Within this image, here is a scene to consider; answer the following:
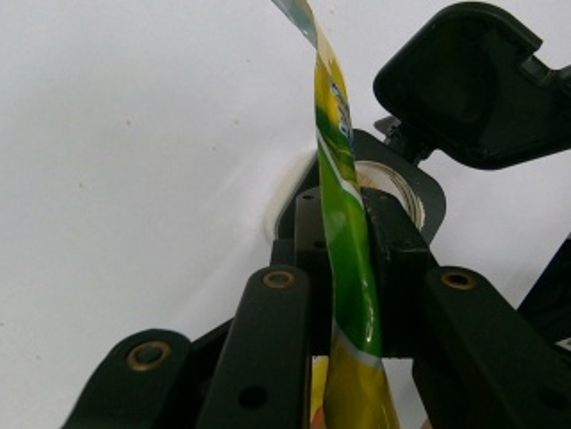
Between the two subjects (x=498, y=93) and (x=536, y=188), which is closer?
(x=498, y=93)

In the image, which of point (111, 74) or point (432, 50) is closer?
point (432, 50)

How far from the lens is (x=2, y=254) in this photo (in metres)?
0.240

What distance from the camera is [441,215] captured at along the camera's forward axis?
7.74 inches

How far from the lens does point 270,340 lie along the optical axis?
0.061m

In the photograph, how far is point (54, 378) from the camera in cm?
24.6

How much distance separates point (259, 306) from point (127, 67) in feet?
0.757

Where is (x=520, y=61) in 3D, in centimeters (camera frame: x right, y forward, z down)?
(7.8, 12.4, -5.1)

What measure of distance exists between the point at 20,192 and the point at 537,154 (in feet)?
0.914

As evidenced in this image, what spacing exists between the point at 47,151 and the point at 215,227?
111 millimetres

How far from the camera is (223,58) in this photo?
0.259 metres

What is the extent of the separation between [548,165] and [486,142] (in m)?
0.182

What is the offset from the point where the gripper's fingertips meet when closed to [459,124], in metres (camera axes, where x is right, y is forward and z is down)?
(0.061, 0.055, -0.042)

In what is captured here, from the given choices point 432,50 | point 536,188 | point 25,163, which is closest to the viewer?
point 432,50

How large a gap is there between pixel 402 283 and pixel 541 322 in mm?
347

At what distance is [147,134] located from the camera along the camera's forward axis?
25.2 cm

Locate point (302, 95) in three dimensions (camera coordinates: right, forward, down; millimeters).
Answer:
(12, 268, -82)

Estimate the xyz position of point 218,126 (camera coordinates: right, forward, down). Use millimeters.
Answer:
(-44, 259, -59)

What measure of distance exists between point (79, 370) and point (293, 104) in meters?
0.221

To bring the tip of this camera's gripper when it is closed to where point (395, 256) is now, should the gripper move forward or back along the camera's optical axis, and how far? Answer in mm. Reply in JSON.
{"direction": "back", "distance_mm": 31}

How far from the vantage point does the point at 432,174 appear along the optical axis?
0.285 m

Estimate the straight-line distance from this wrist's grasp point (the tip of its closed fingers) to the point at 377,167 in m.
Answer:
0.092

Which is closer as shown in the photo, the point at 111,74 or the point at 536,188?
the point at 111,74

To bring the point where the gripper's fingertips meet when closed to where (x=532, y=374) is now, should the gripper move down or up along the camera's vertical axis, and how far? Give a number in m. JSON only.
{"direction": "down", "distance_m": 0.020}

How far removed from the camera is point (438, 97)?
0.159m

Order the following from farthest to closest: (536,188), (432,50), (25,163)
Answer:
(536,188)
(25,163)
(432,50)

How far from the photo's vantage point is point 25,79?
0.790 feet
